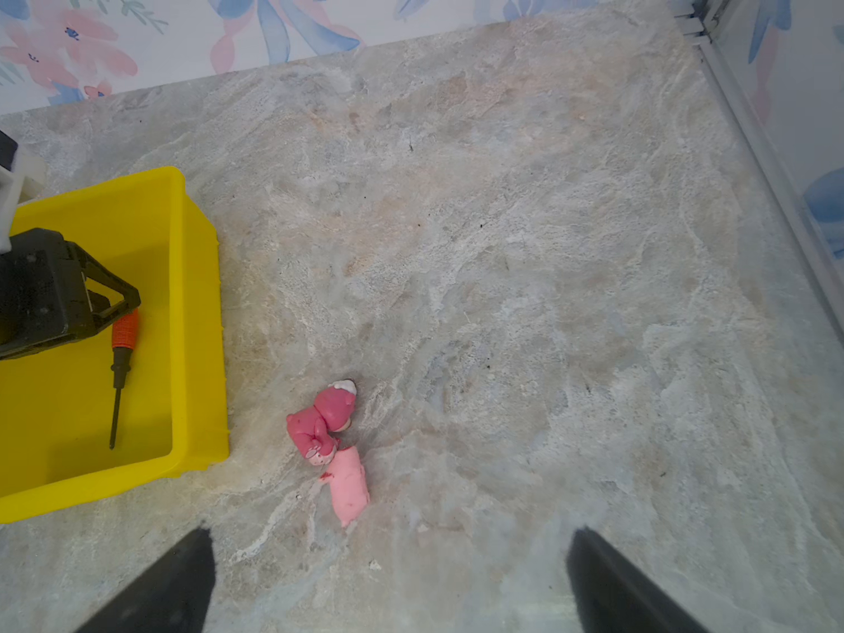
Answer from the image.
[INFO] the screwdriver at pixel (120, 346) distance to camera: 13.1 in
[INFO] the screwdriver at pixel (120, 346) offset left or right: left by 9.4 in
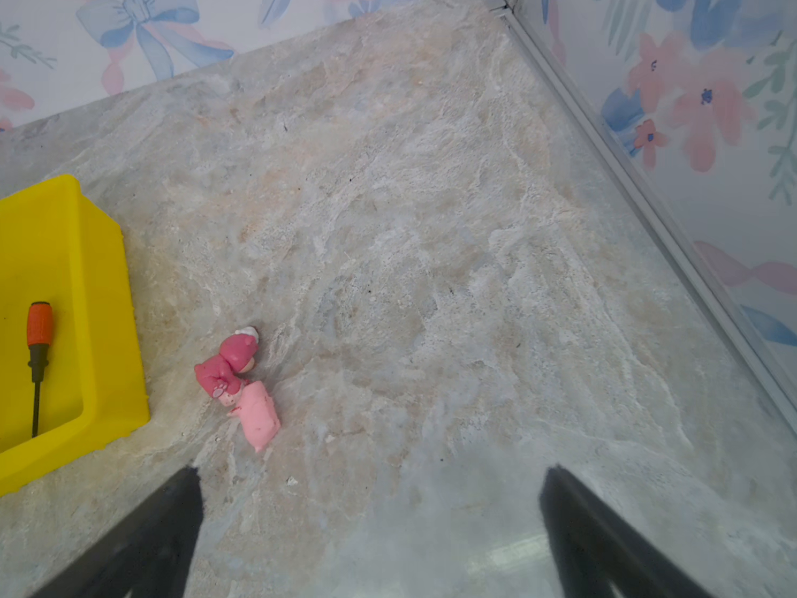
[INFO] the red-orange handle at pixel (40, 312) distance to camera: 14.0 in
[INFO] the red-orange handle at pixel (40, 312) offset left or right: left by 12.8 in
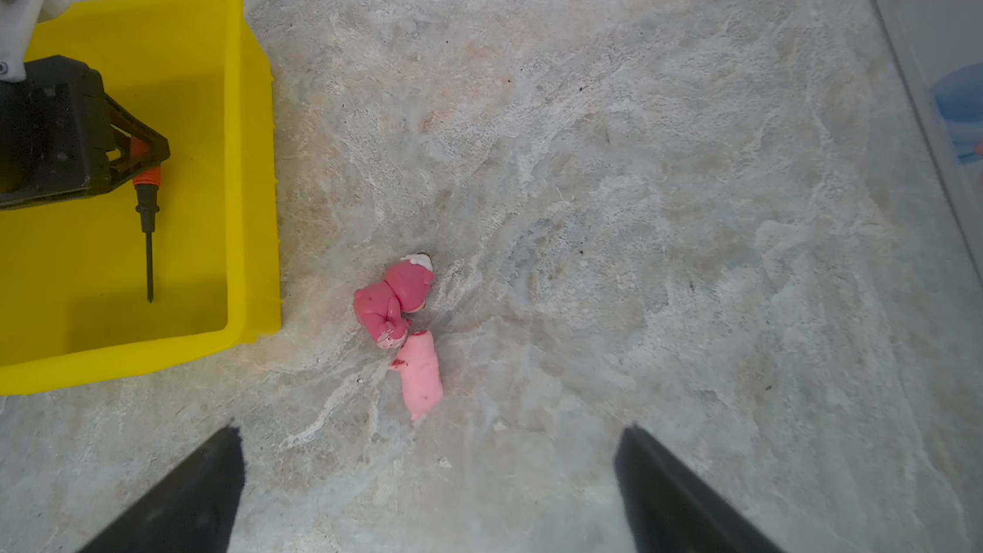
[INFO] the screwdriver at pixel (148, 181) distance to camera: 11.7 in
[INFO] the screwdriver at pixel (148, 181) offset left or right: left by 8.3 in
